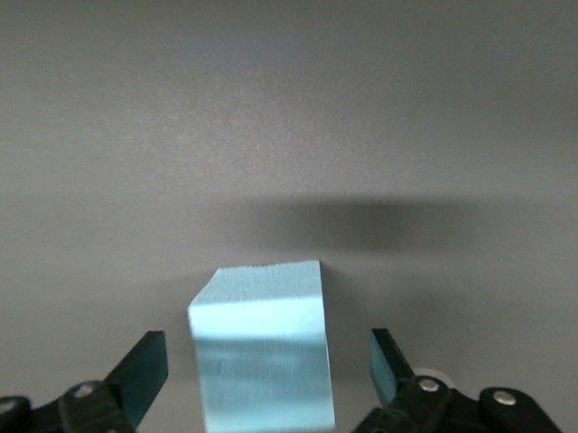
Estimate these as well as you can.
fingertips to the block at (262, 357) under 1.2 inches?
Options: No | Yes
Yes
